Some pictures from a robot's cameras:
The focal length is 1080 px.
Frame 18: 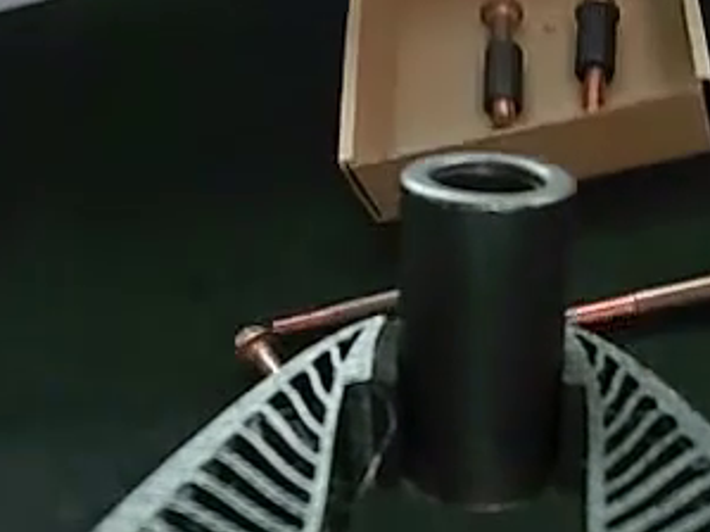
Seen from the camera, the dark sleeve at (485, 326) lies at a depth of 5 inches.
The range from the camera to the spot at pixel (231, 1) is 24 inches.
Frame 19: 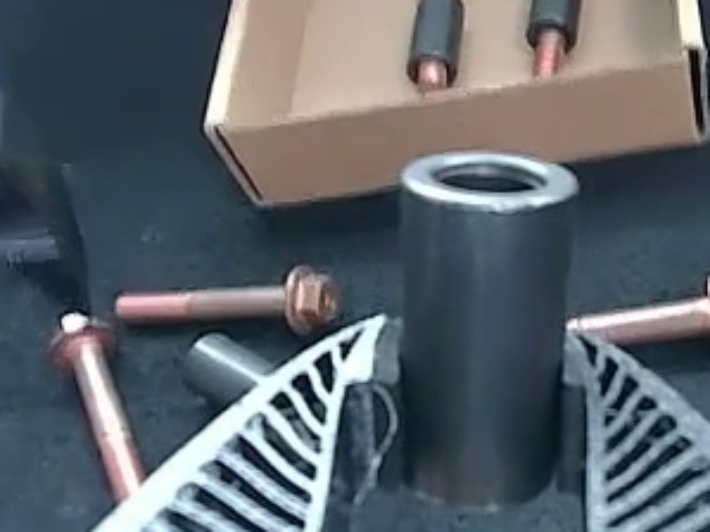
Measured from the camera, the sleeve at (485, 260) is 5 inches away.
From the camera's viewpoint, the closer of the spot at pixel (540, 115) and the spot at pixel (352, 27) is the spot at pixel (540, 115).
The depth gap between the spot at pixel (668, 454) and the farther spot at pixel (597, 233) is 9 inches.
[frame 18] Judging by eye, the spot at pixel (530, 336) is 5 inches from the camera.
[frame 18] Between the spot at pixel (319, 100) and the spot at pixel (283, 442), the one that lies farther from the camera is the spot at pixel (319, 100).
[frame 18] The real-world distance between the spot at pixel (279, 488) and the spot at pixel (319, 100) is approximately 17 inches.
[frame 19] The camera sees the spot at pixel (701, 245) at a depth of 12 inches.
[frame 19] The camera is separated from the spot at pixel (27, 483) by 13 inches.
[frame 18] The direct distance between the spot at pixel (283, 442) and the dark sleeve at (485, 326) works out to 1 inch.
